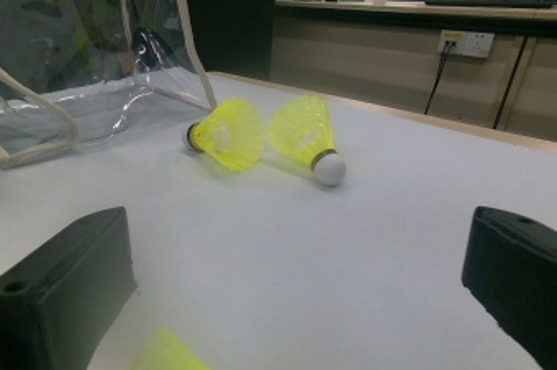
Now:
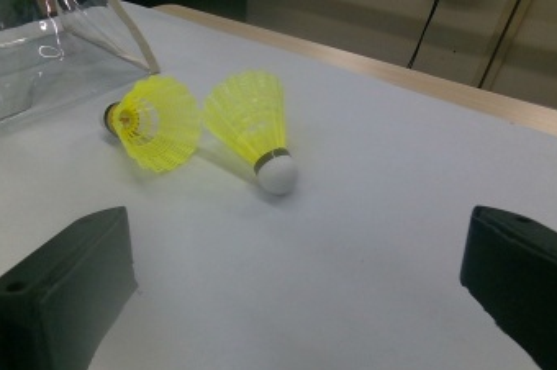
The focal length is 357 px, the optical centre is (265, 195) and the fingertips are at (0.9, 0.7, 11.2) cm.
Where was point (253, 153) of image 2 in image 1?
[309, 153]
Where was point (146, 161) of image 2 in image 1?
[222, 163]
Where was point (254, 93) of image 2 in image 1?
[309, 110]
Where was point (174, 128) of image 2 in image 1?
[241, 142]
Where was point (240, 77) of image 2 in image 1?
[298, 99]
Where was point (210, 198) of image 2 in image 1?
[275, 188]
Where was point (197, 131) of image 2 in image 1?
[260, 144]
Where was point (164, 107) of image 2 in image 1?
[234, 126]
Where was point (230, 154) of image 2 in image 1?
[287, 162]
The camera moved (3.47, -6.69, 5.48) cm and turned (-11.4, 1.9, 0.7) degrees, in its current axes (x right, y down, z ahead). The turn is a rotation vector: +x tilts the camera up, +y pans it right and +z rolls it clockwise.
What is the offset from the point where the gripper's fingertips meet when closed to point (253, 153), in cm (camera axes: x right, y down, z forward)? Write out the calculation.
In image 1: (309, 153)
Lens distortion: small
Corrected for the turn = (309, 153) rotated by (11.4, -1.9, -0.7) degrees = (298, 78)
Disparity in y = 78 - 153 = -75 px
Pixels from centre = 78 - 195 = -117 px
Depth = (focal length * move down - pixels from centre * move ahead) / disparity = (357 * (-6.69) - (-117) * 5.48) / (-75) = (-2388.33 - (-641.16)) / (-75) = -1747.17 / (-75) = 23.3 cm
Right of the camera = (x - centre x) * depth / focal length = (253 - 265) * 23.3 / 357 = -0.8 cm
Down from the camera = (y - centre y) * depth / focal length = (153 - 195) * 23.3 / 357 = -2.7 cm
Offset = (right, down, depth) - fingertips = (-0.8, -2.7, 23.3) - (0.9, 0.7, 11.2) = (-1.7, -3.4, 12.1) cm
Is that point where the fingertips would close? no
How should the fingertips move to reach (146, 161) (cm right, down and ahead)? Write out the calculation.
In image 1: (222, 163)
Lens distortion: small
Corrected for the turn = (222, 163) rotated by (11.4, -1.9, -0.7) degrees = (207, 89)
Disparity in y = 89 - 161 = -72 px
Pixels from centre = 89 - 195 = -106 px
Depth = (focal length * move down - pixels from centre * move ahead) / disparity = (357 * (-6.69) - (-106) * 5.48) / (-72) = (-2388.33 - (-580.88)) / (-72) = -1807.45 / (-72) = 25.1 cm
Right of the camera = (x - centre x) * depth / focal length = (146 - 265) * 25.1 / 357 = -8.4 cm
Down from the camera = (y - centre y) * depth / focal length = (161 - 195) * 25.1 / 357 = -2.4 cm
Offset = (right, down, depth) - fingertips = (-8.4, -2.4, 25.1) - (0.9, 0.7, 11.2) = (-9.3, -3.1, 13.9) cm
Is that point where the fingertips would close? no
